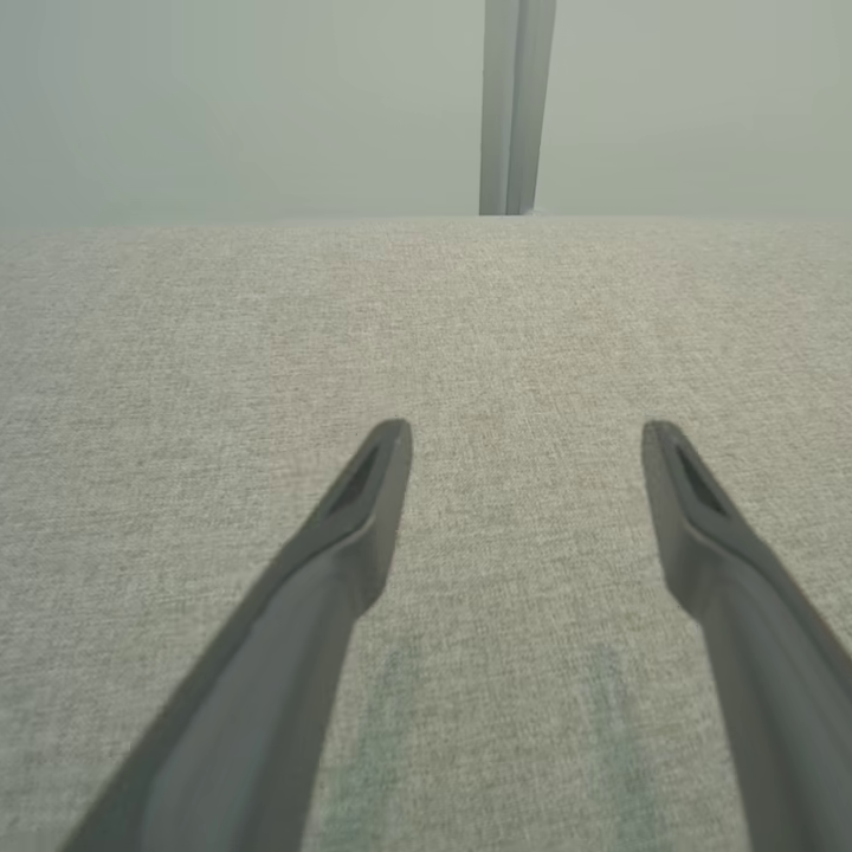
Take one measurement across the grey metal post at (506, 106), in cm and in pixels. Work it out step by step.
Physical span ≈ 6.3 cm
Endpoints: (481, 105), (543, 108)
Apparent span = sqrt((543 - 481)^2 + (108 - 105)^2) = 62 px
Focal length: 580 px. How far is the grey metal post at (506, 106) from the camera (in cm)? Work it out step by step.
Distance = focal length * physical span / apparent span = 580 * 6.3 / 62 = 58.9 cm
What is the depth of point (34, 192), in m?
0.511
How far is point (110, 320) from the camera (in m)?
0.220
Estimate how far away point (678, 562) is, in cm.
8.9
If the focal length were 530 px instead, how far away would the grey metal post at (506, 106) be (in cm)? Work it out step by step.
Distance = focal length * physical span / apparent span = 530 * 6.3 / 62 = 53.9 cm
